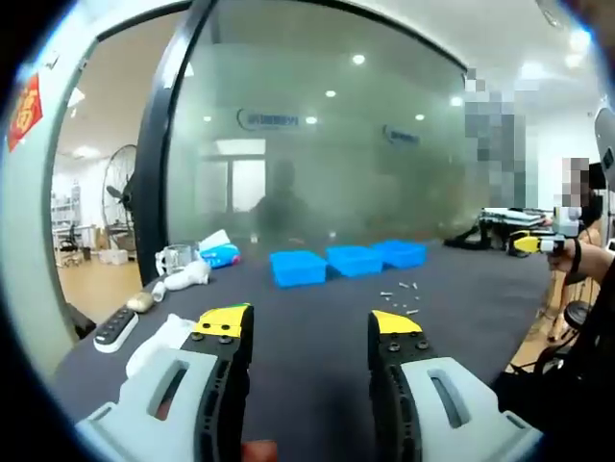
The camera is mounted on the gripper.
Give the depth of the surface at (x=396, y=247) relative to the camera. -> The surface at (x=396, y=247) sits about 27.4 in away.
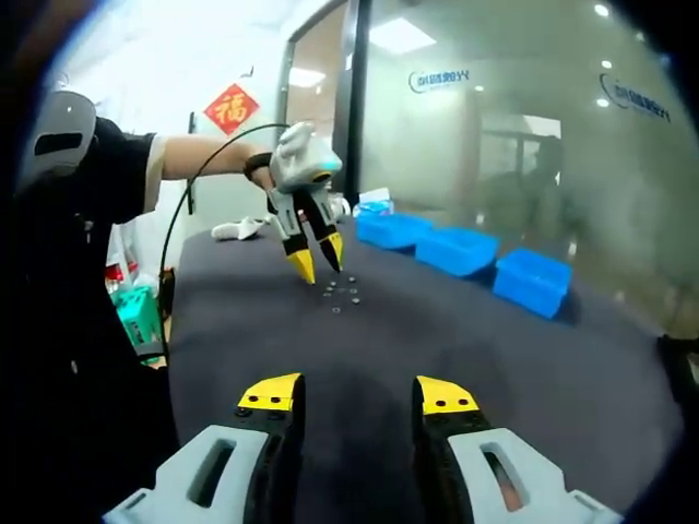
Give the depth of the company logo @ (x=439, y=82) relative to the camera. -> The company logo @ (x=439, y=82) sits about 21.0 in away.
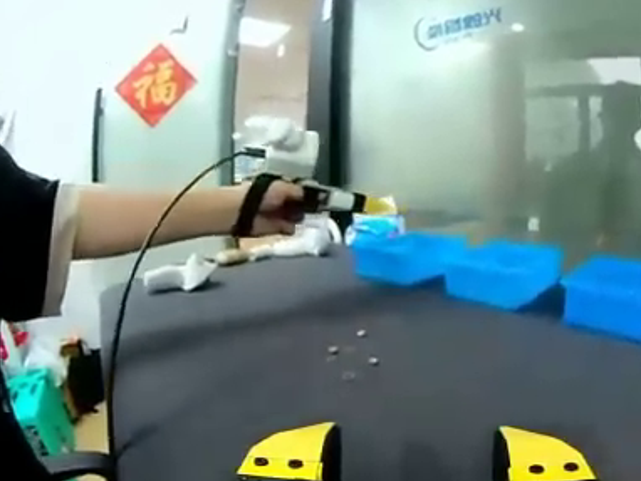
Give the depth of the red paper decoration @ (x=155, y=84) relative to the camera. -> The red paper decoration @ (x=155, y=84) sits about 62.8 in away.
